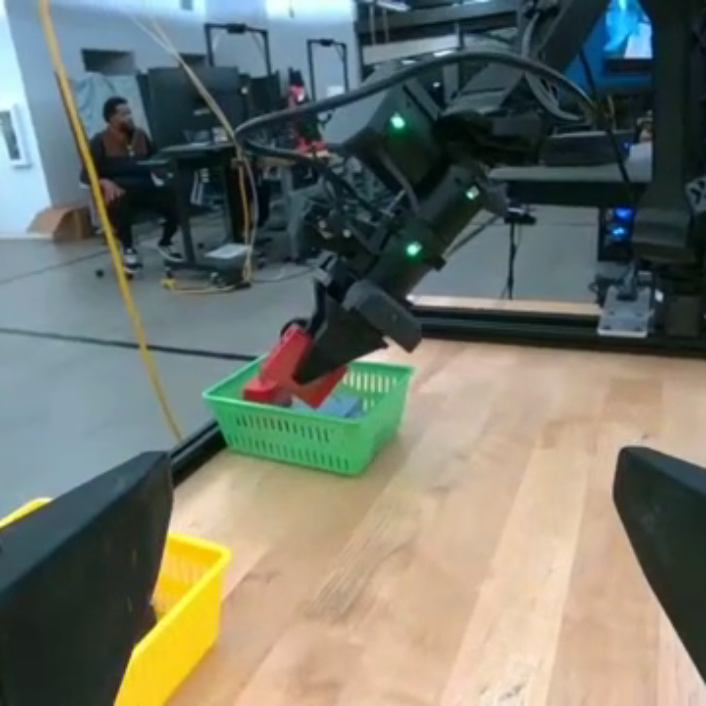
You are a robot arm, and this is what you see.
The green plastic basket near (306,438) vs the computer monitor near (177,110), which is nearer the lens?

the green plastic basket

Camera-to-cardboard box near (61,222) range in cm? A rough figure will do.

610 cm

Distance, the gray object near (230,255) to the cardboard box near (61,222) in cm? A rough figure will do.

246 cm

